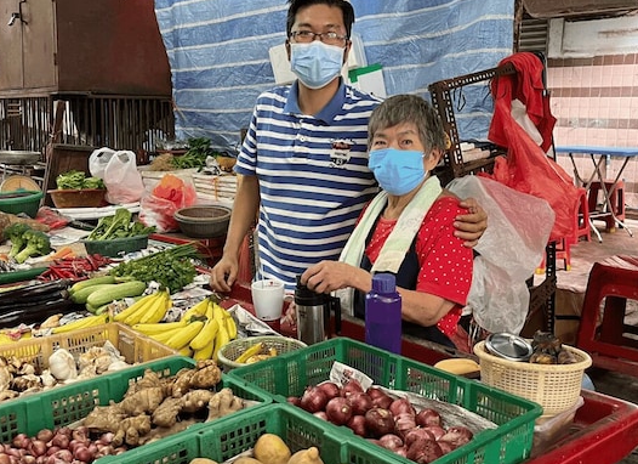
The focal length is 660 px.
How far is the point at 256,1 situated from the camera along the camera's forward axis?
17.2ft

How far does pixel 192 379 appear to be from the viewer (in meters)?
1.73

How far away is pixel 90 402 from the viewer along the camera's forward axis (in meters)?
1.74

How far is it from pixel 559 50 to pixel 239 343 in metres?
10.3

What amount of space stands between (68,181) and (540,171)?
3852 millimetres

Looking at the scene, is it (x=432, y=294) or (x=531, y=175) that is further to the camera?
(x=531, y=175)

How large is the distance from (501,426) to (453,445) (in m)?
0.11

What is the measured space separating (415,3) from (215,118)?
2.83 metres

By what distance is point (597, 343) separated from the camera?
471 centimetres

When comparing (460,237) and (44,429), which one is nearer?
(44,429)

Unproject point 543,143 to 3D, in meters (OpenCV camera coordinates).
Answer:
(1.32, -0.52, 3.97)

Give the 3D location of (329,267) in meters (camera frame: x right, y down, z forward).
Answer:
(0.03, 0.11, 2.10)

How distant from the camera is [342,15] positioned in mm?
2855

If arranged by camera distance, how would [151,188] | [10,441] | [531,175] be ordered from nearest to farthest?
[10,441] < [531,175] < [151,188]

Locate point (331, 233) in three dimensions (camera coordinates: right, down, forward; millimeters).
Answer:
(53, 7, 2894)

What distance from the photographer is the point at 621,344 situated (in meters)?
4.81

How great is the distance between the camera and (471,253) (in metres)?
2.33

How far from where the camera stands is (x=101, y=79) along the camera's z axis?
22.1ft

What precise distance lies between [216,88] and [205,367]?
15.7 ft

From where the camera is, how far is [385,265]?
231 centimetres

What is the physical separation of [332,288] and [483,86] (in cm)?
225

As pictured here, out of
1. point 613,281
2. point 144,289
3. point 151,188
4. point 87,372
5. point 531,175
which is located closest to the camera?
point 87,372

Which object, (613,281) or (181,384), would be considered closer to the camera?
(181,384)
